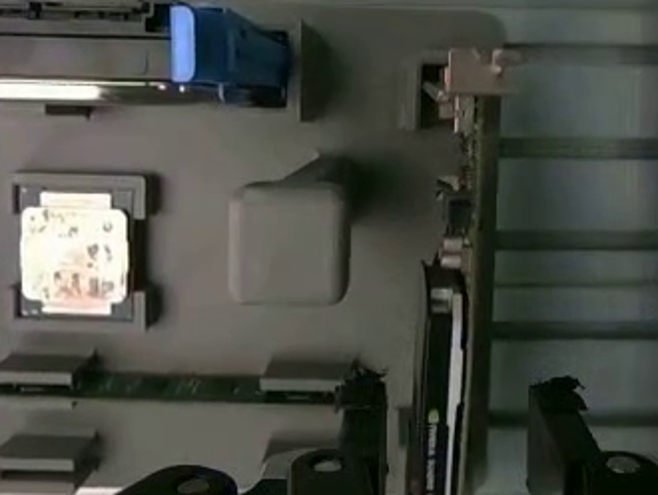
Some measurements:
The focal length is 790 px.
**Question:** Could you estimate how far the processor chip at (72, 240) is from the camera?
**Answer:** Around 0.313 m.

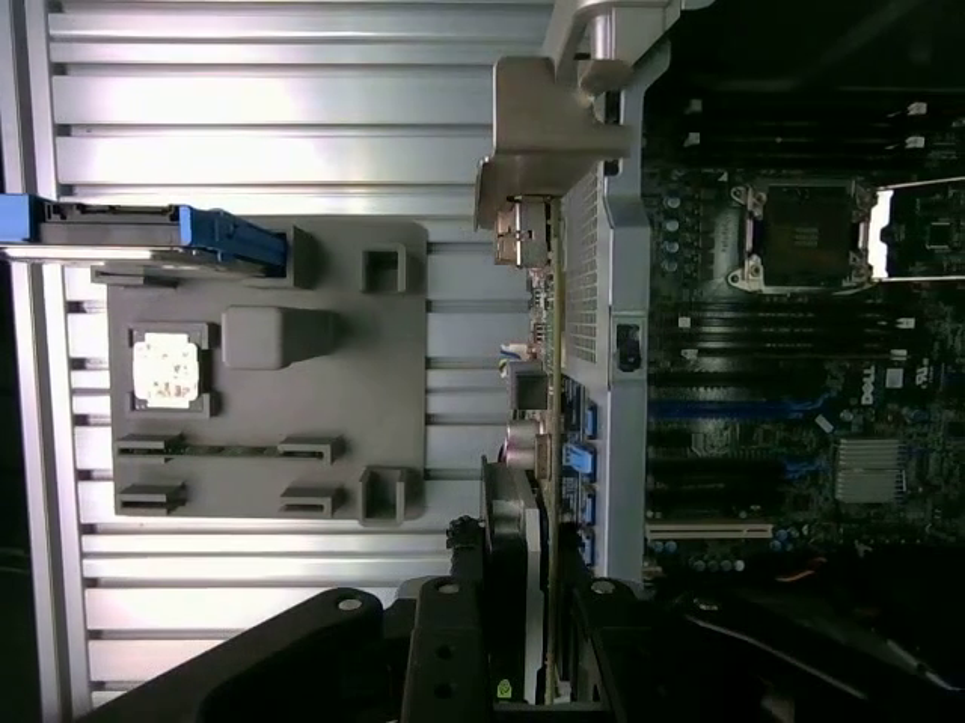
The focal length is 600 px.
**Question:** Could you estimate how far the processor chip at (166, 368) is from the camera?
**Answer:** Around 0.391 m.

